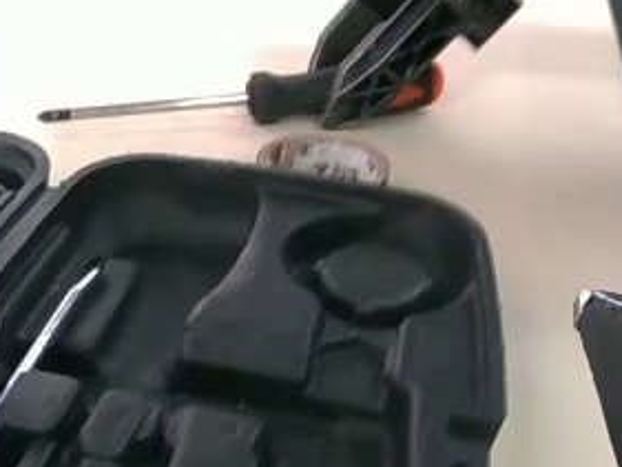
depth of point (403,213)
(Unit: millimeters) 291 millimeters
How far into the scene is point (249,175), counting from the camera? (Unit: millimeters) 300 millimeters
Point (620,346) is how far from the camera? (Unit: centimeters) 9.8 centimeters
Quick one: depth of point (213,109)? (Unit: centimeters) 40.4 centimeters
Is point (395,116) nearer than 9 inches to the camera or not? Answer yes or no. no
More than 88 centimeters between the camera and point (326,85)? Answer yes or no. no
